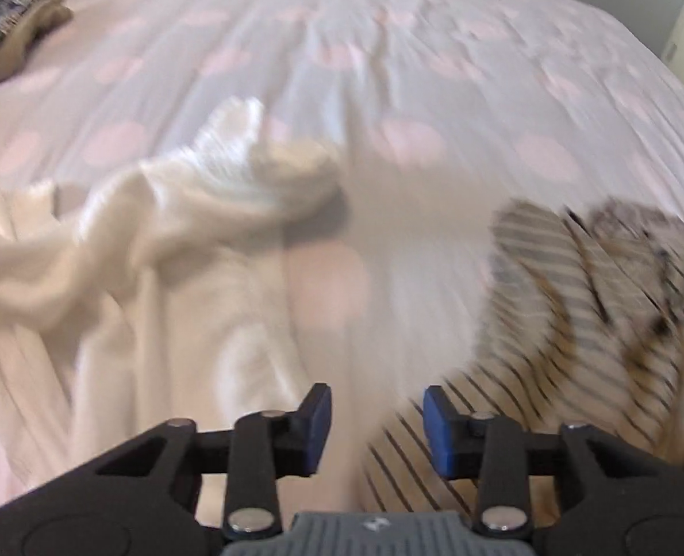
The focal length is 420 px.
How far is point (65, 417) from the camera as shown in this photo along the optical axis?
0.767 ft

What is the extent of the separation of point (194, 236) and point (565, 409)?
263mm

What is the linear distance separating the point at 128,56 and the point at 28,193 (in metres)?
0.28

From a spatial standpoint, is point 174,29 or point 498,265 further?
point 174,29

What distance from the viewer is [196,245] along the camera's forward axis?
0.30m

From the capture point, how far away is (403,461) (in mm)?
209

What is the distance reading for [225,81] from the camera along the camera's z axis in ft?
1.50

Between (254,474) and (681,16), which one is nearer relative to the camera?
(254,474)

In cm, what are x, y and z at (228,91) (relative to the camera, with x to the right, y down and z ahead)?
(-13.1, -21.1, 44.4)

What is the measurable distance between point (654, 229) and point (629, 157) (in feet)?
0.63

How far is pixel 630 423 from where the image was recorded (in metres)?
0.18

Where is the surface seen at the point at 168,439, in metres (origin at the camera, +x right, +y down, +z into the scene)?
(-0.038, 0.034, 0.082)

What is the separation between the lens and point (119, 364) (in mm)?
255

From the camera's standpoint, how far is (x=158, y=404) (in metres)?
0.24

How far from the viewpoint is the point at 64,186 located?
0.35 meters

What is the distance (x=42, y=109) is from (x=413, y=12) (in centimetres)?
58.8

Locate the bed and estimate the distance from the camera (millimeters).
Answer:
[444,77], 482 millimeters

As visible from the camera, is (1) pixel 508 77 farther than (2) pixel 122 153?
Yes
